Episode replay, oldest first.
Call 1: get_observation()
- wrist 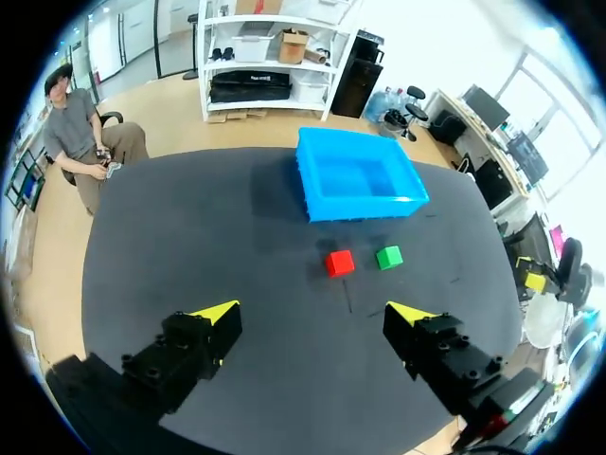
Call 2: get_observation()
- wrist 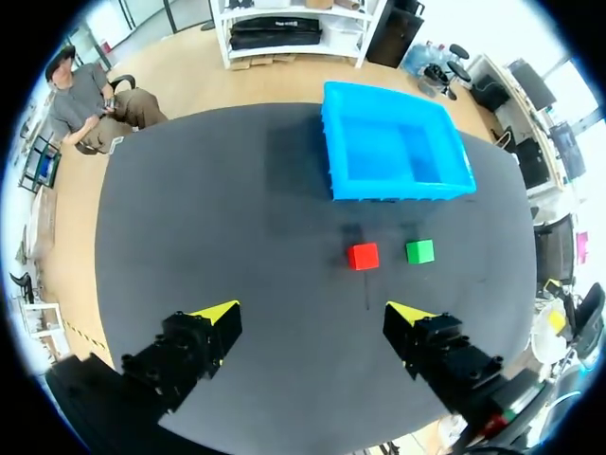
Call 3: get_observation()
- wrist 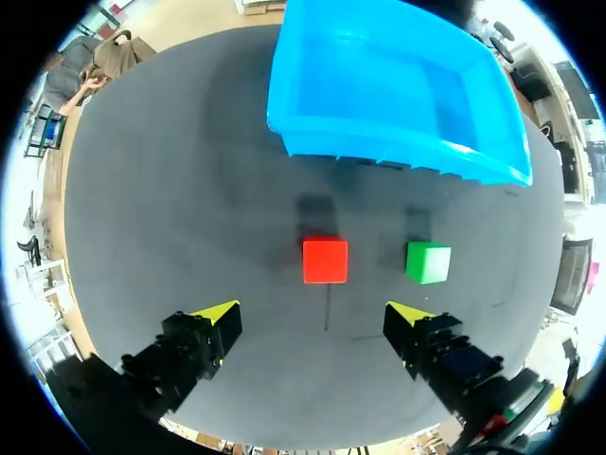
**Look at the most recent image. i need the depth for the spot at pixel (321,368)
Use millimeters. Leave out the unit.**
172

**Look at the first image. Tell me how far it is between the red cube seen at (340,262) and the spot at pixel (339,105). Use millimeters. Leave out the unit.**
1910

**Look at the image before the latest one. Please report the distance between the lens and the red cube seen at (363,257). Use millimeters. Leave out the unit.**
231

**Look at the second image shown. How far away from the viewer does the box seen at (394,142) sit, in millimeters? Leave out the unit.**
291

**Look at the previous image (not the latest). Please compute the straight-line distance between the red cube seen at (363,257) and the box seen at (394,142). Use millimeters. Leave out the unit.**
205

